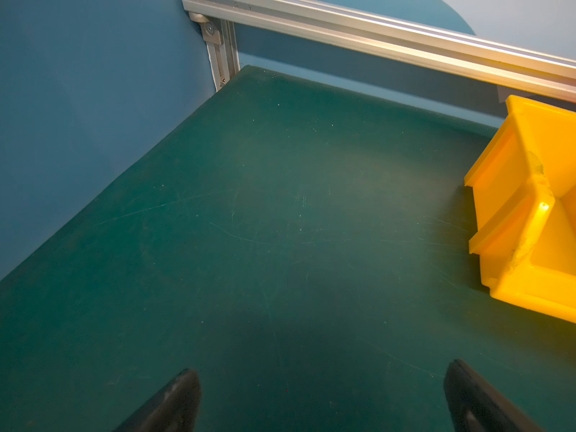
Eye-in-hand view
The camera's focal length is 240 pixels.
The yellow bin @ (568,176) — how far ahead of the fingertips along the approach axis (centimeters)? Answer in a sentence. Measured along the approach axis, the fingertips are short of the yellow bin @ (568,176) by 18.5 cm.
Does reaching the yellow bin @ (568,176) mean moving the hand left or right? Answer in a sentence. Measured against the claw, the yellow bin @ (568,176) lies right.
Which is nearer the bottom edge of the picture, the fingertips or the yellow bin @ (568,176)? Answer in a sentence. The fingertips are closer to the bottom edge than the yellow bin @ (568,176).
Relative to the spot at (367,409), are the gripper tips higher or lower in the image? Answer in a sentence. In the image, the gripper tips appear higher than the spot at (367,409).
